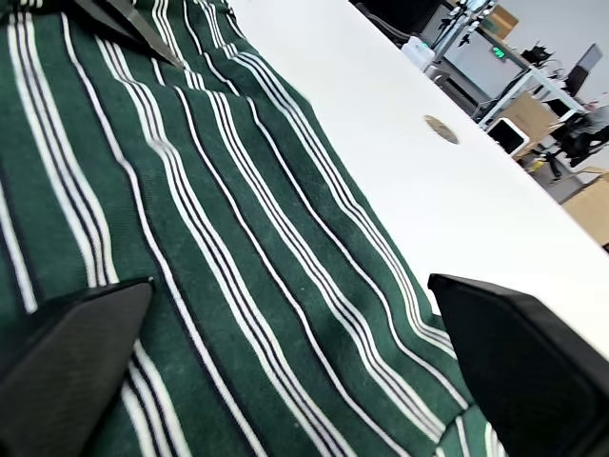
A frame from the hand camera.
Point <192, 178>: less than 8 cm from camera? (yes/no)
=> No
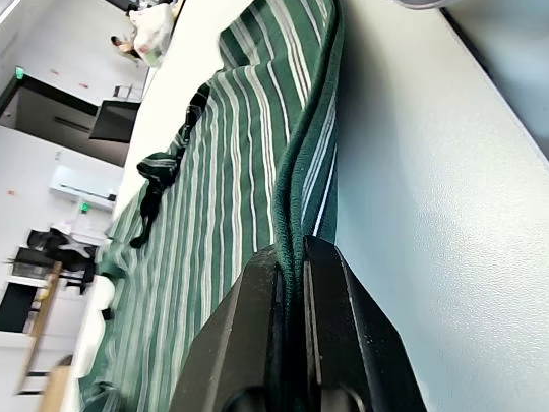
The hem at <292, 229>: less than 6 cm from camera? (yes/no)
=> No
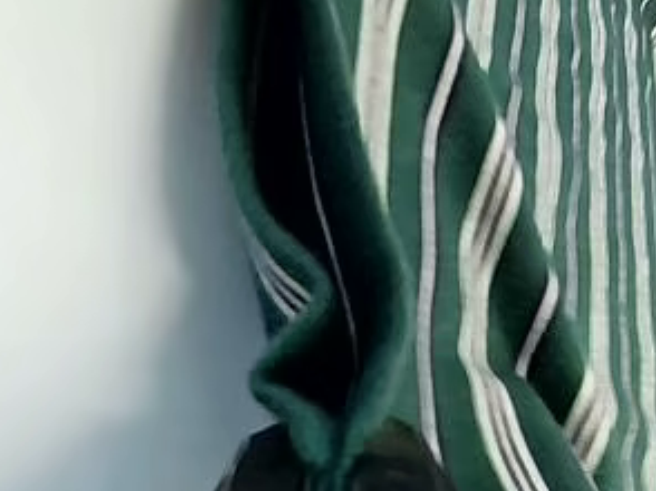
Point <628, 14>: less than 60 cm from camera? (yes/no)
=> Yes
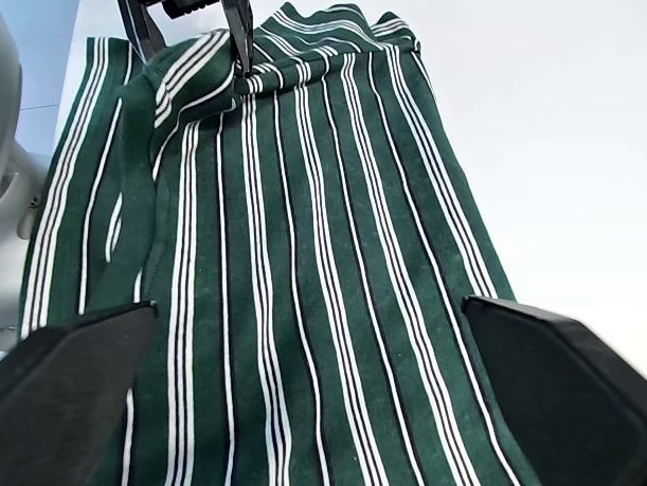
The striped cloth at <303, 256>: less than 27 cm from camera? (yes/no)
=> Yes
